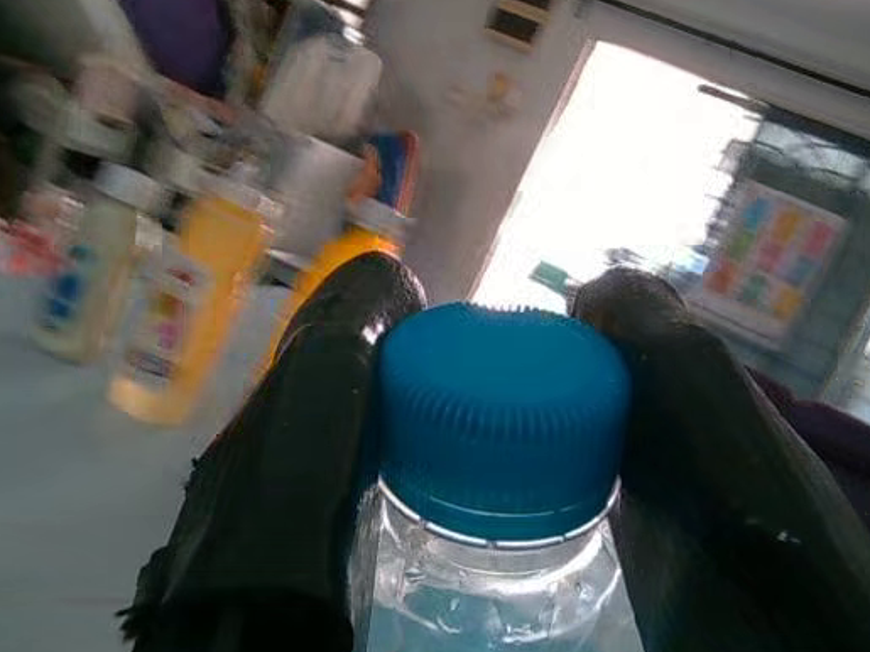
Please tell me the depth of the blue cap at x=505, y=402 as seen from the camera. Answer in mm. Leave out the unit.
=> 68
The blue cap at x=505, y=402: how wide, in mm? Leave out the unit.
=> 25
